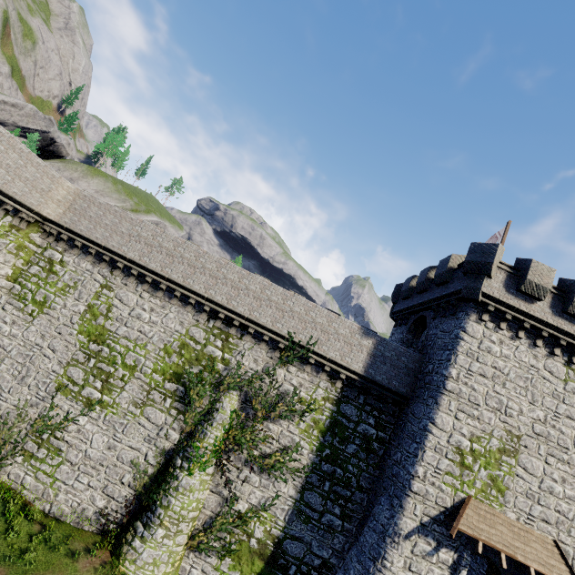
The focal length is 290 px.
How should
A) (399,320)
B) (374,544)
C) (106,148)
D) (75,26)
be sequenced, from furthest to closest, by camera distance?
(75,26) > (106,148) > (399,320) > (374,544)

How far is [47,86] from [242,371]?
89020mm

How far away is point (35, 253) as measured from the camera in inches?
709

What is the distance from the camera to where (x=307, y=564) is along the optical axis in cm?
1515

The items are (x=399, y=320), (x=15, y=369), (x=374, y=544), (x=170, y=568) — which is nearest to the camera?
(x=374, y=544)

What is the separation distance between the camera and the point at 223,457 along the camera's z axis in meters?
16.0

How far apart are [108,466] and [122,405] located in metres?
3.12

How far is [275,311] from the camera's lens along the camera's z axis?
57.3 ft

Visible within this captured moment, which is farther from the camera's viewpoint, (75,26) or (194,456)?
(75,26)

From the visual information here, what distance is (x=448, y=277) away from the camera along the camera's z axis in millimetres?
17769

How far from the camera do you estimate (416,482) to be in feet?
44.4

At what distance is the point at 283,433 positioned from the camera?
16.5m

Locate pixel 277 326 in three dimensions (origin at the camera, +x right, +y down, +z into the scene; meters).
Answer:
(-0.57, 2.30, 17.27)

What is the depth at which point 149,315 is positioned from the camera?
1754cm

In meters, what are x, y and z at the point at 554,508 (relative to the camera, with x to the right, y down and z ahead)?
(12.49, 10.33, 13.59)

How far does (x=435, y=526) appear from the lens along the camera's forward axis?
13180 mm

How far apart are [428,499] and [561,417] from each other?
8.02 metres

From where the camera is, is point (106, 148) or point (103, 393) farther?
point (106, 148)

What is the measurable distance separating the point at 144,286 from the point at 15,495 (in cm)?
1181

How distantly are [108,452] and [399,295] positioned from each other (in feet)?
76.4

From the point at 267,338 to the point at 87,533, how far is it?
43.5 feet

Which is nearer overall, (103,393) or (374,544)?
(374,544)

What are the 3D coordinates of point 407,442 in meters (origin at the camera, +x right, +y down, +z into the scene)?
(6.18, 8.03, 15.02)
